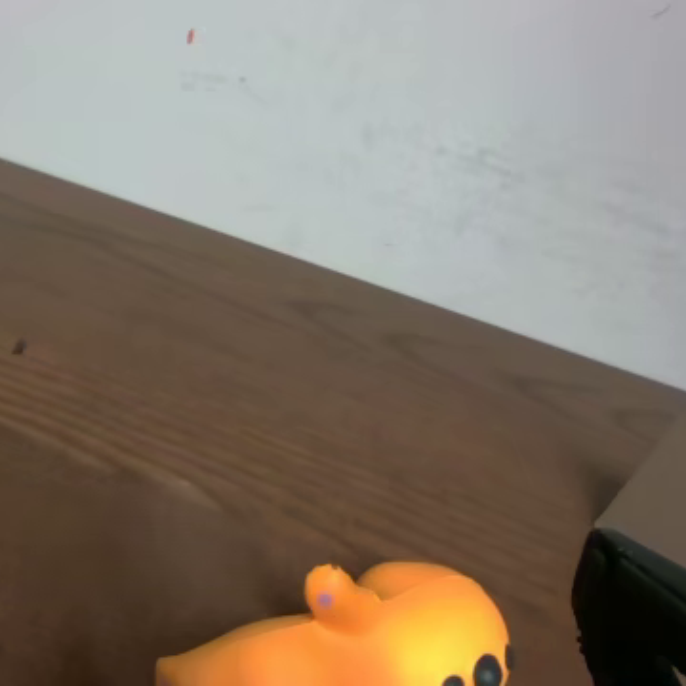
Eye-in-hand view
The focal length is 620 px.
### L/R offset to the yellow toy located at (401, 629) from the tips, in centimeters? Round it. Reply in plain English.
Measured sideways from the fingers, the position of the yellow toy located at (401, 629) is 4 centimeters to the right.

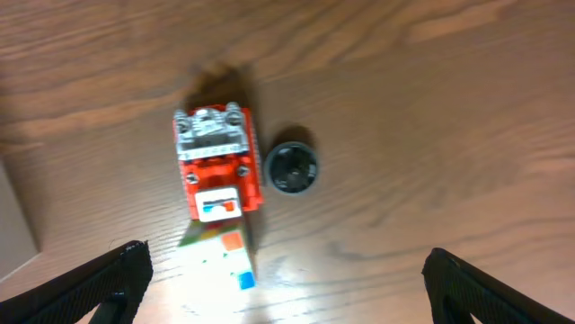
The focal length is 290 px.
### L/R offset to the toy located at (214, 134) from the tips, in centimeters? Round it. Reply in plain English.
Measured sideways from the fingers, the position of the toy located at (214, 134) is 6 centimeters to the left.

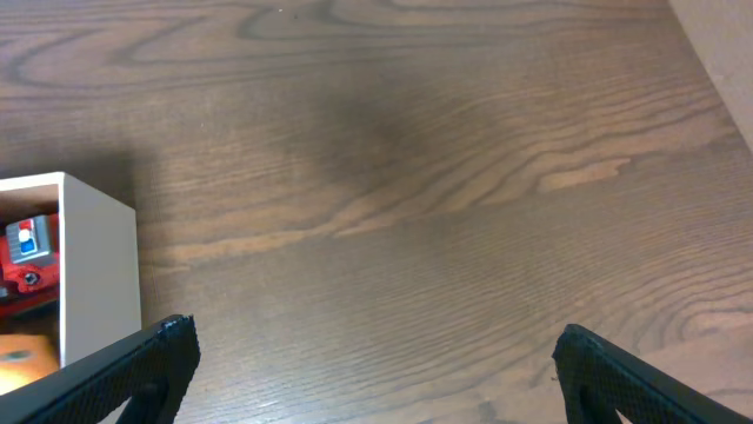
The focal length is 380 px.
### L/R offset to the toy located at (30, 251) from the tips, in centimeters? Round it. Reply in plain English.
Measured sideways from the fingers, the position of the toy located at (30, 251) is 25 centimeters to the left.

